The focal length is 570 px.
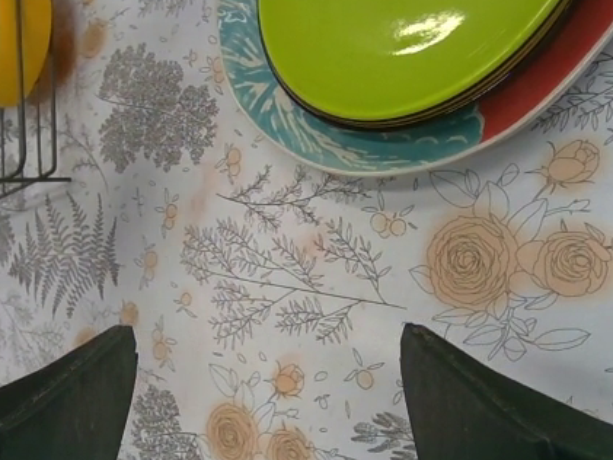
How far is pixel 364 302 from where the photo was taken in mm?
282

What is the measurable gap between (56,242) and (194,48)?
19.5cm

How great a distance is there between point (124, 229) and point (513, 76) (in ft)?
0.894

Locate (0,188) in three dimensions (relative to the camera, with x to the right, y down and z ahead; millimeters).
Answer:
(-275, -37, 500)

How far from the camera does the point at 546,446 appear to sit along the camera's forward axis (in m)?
0.072

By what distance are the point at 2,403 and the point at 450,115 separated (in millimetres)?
204

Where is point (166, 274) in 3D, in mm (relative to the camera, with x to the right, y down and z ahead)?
(-91, 29, 365)

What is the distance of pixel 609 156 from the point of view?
0.743 ft

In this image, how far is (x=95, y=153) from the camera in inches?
16.53

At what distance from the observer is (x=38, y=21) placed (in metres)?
0.417

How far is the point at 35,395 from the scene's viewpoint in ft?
0.298

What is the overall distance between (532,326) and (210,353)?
18.4 centimetres

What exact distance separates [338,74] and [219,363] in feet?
0.592

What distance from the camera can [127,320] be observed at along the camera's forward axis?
385 millimetres

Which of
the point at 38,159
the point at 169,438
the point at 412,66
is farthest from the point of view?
the point at 38,159

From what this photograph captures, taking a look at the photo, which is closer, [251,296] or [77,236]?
[251,296]

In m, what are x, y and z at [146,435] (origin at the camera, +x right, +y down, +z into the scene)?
(-0.106, 0.137, 0.366)

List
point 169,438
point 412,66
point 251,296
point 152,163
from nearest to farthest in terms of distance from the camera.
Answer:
point 412,66
point 251,296
point 169,438
point 152,163

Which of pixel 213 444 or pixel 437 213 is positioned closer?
pixel 437 213

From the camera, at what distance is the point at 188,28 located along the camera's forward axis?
14.59 inches

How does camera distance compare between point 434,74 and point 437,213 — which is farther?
point 437,213

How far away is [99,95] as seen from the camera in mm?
422

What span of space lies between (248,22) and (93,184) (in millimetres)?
183
